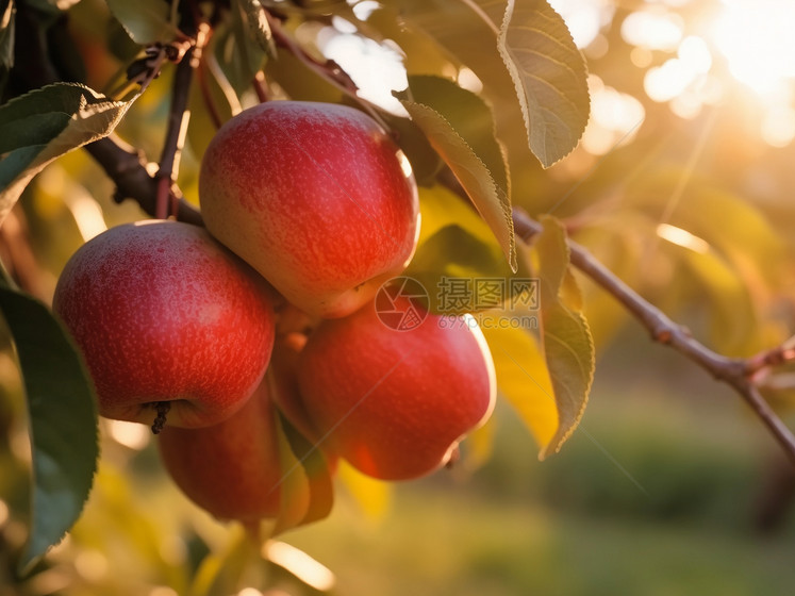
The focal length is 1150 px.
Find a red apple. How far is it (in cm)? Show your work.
Position in the image: (166, 323)
Edges: (79, 250), (251, 393)
Apparent size = √((251 − 79)² + (393 − 250)²) = 224 px
True size ≈ 7.2 cm
Distance = focal length × true size ÷ apparent size = 1150 × 7.2 ÷ 224 = 37.0 cm
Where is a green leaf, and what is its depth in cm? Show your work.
Position in the image: (564, 331)
Edges: (549, 216), (558, 450)
Apparent size = √((558 − 549)² + (450 − 216)²) = 234 px
True size ≈ 8.0 cm
Distance = focal length × true size ÷ apparent size = 1150 × 8.0 ÷ 234 = 39.3 cm
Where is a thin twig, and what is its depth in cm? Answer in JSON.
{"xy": [724, 375], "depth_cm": 46.7}
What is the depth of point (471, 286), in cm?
41.1
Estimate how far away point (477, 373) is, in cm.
43.7
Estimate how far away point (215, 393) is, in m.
0.375
